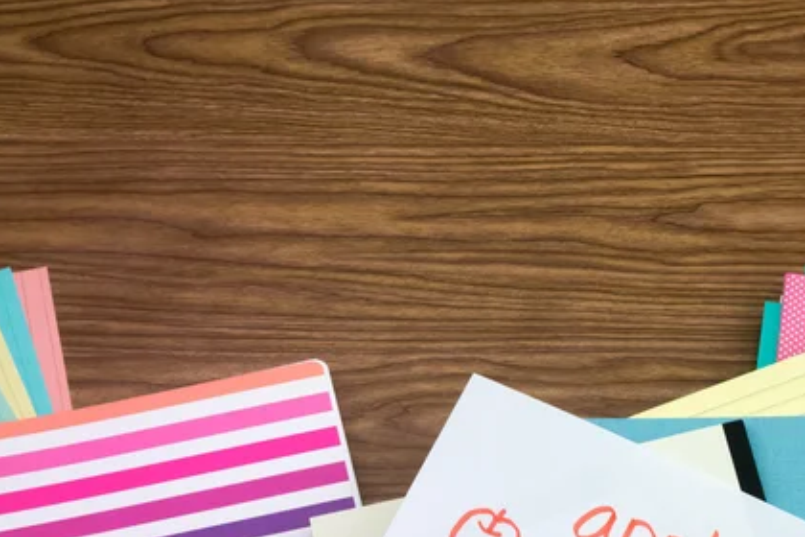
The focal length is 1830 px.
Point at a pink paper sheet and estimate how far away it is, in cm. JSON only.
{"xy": [45, 334], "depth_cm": 54.2}
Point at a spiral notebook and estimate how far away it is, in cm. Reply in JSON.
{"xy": [169, 491], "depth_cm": 52.6}
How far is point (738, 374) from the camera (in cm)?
53.4
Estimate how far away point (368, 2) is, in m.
0.557
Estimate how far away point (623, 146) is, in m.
0.545
